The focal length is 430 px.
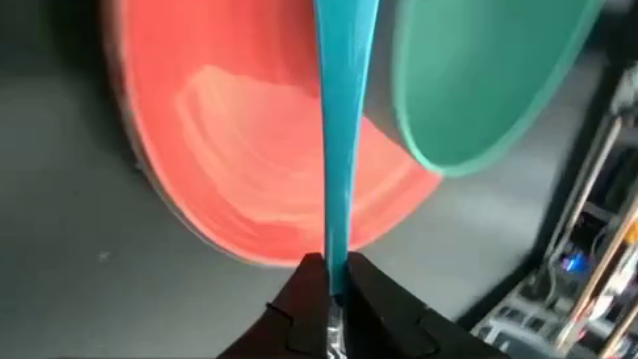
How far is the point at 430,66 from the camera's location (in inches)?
8.94

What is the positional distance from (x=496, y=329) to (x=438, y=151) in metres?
2.330

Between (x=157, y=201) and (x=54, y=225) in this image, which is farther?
(x=157, y=201)

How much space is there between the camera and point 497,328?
2.193 metres

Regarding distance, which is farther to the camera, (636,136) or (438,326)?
(636,136)

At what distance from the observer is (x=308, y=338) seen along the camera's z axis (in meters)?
0.061

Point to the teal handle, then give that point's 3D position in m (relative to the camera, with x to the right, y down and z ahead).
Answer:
(332, 251), at (0.003, 0.016, 0.092)

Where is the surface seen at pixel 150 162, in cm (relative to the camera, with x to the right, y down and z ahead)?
(-6.2, -0.6, 15.2)

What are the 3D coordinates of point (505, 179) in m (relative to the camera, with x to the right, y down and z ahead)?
(0.199, 0.000, 0.464)

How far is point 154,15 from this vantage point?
0.139m

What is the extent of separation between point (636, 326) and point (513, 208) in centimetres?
333.3

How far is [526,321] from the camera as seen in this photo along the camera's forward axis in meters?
2.221

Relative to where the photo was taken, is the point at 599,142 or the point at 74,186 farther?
the point at 599,142

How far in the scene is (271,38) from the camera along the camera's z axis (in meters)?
0.179

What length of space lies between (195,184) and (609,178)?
2.507 m

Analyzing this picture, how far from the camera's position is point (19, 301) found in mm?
157

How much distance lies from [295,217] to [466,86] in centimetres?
11.2

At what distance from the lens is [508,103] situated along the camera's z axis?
218 mm
